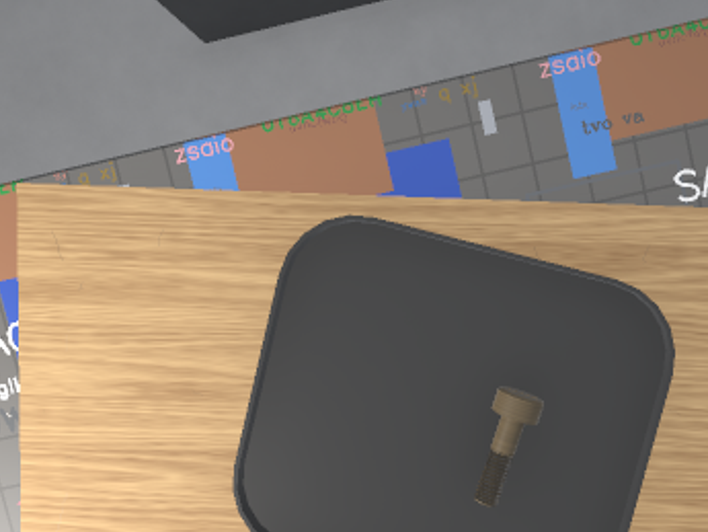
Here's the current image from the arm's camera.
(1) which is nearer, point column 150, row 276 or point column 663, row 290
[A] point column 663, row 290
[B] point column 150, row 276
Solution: A
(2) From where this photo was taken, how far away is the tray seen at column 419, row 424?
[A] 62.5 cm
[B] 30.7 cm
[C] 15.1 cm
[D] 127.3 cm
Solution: B
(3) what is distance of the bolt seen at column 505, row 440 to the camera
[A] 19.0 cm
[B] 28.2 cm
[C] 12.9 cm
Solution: B
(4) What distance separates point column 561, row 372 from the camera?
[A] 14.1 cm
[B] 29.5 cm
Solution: B
